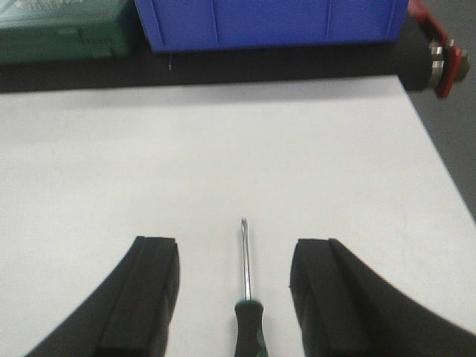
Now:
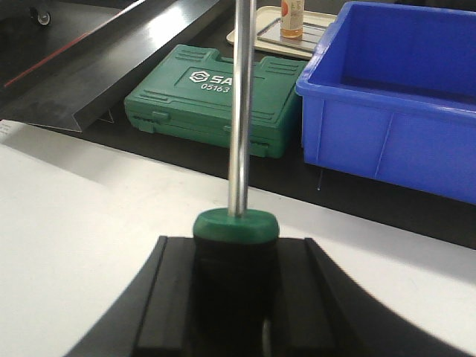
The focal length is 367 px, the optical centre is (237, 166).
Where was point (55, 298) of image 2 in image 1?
out of view
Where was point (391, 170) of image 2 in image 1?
[228, 30]
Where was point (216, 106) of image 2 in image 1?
[45, 16]
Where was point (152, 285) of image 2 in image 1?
on the gripper
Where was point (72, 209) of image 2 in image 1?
out of view
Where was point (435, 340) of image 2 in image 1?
on the gripper
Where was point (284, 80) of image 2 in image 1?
out of view
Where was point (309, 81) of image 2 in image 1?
out of view
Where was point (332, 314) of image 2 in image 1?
on the gripper
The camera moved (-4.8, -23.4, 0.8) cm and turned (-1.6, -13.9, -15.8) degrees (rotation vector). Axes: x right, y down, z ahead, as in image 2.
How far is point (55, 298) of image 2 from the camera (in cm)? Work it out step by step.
In image 1: out of view, so can't triangulate
Depth ≈ 56.0 cm
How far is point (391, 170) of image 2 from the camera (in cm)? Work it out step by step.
In image 1: (228, 30)
Lens distortion: small
With the camera's turn undone = (228, 30) rotated by (1.6, 13.9, 15.8) degrees = (359, 28)
Disparity in y = 28 − 170 = -142 px
Pixels from centre = 28 − 166 = -138 px
Depth = (focal length × move down − pixels from centre × move ahead) ÷ disparity = (367 × (-23.4) − (-138) × 0.8) ÷ (-142) = (-8587.8 − (-110.4)) ÷ (-142) = -8477.4 ÷ (-142) = 59.7 cm
